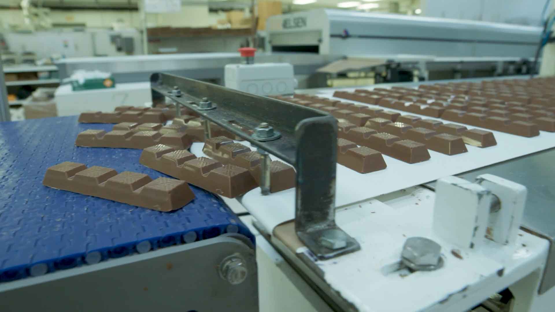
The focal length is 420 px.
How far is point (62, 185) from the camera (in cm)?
29.7
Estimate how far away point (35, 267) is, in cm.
22.3
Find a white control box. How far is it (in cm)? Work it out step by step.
Location: (261, 78)
Opposite edges: (224, 75), (296, 80)
Size in pixels = √((296 - 224)² + (80 - 75)²) = 72 px
Actual size ≈ 10.3 cm
Distance from the camera = focal length · actual size / size in pixels = 420 · 10.3 / 72 = 60.1 cm
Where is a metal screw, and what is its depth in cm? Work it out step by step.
Location: (422, 254)
Opposite edges: (403, 249), (442, 260)
Size in pixels = √((442 - 403)² + (260 - 249)²) = 41 px
Actual size ≈ 2.1 cm
Distance from the camera = focal length · actual size / size in pixels = 420 · 2.1 / 41 = 21.5 cm
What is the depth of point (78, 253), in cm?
22.8
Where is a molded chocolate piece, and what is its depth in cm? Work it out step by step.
Location: (120, 186)
Opposite edges: (45, 174), (193, 198)
Size in pixels = √((193 - 45)² + (198 - 174)²) = 150 px
Actual size ≈ 9.9 cm
Distance from the camera = focal length · actual size / size in pixels = 420 · 9.9 / 150 = 27.7 cm
